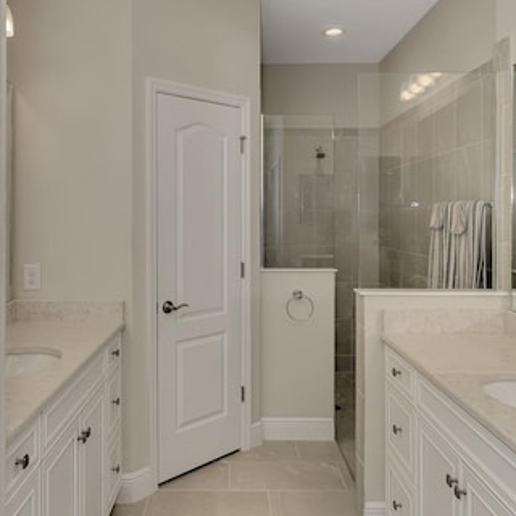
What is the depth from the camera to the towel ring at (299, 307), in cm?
345.7
